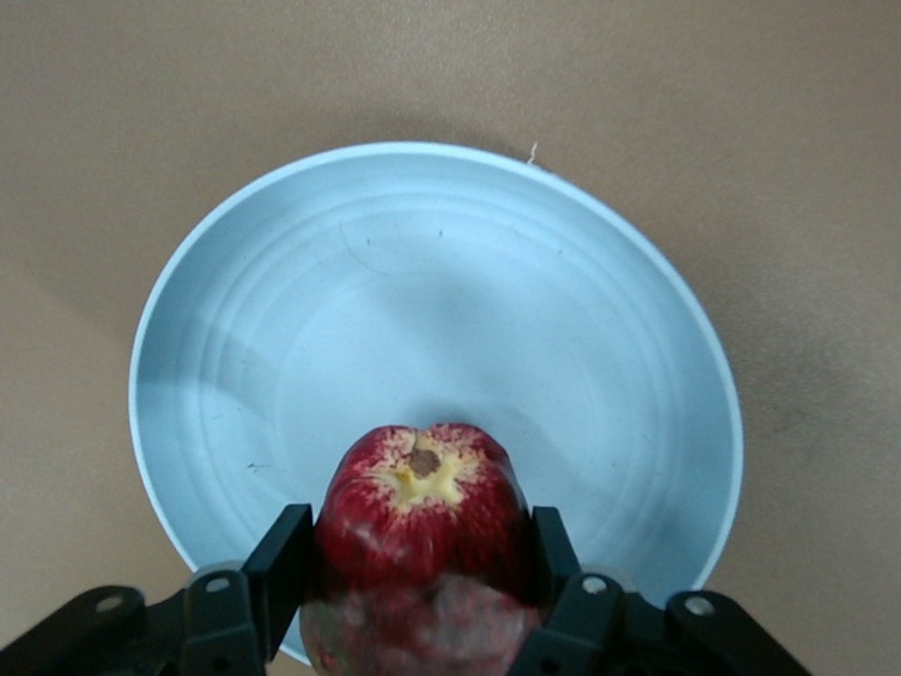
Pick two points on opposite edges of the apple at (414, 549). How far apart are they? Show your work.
Real size ≈ 5.6 cm
Edge pixels: (316, 549), (530, 549)
Size in pixels = 530 - 316 = 214 px
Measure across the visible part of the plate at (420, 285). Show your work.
Real size ≈ 17.7 cm
Edge pixels: (135, 343), (734, 387)
Size in pixels = √((734 - 135)² + (387 - 343)²) = 601 px
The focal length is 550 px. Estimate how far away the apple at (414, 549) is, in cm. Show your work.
Distance = focal length · real size / size in pixels = 550 · 5.6 / 214 = 14.4 cm
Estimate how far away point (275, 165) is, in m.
0.182
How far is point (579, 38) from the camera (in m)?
0.158
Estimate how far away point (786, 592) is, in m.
0.205
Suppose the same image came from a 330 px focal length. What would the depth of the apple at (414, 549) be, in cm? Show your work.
Distance = focal length · real size / size in pixels = 330 · 5.6 / 214 = 8.6 cm
